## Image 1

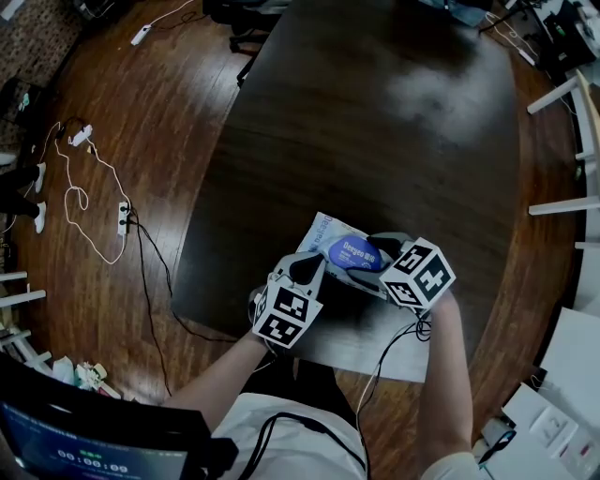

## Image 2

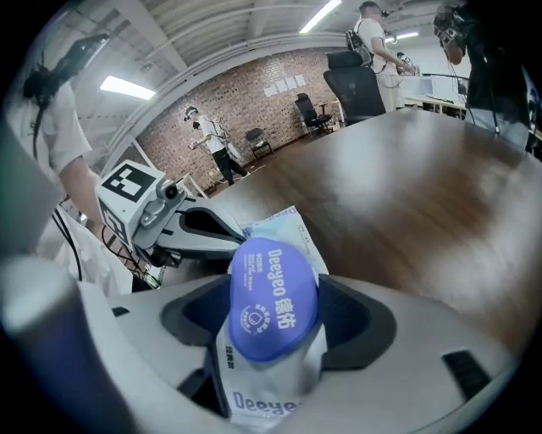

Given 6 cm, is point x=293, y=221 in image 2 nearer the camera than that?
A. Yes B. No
B. No
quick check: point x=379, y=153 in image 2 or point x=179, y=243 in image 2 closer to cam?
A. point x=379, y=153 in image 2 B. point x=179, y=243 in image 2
B. point x=179, y=243 in image 2
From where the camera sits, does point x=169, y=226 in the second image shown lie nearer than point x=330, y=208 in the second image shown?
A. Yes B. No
A. Yes
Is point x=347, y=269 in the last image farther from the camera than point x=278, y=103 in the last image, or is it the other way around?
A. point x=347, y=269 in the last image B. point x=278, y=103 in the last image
B. point x=278, y=103 in the last image
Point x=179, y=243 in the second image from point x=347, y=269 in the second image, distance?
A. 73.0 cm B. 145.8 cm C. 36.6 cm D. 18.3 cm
D. 18.3 cm
